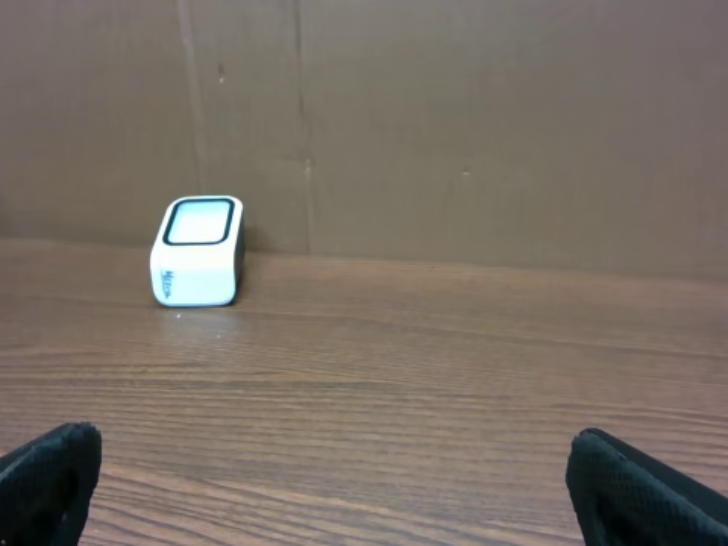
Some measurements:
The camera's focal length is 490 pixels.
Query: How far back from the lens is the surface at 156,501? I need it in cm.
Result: about 30.0 centimeters
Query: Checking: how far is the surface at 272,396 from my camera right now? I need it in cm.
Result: about 39.2 centimeters
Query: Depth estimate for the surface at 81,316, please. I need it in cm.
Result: about 50.5 centimeters
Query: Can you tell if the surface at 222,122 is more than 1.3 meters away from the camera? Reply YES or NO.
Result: NO
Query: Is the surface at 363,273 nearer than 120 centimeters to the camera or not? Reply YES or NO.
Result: YES
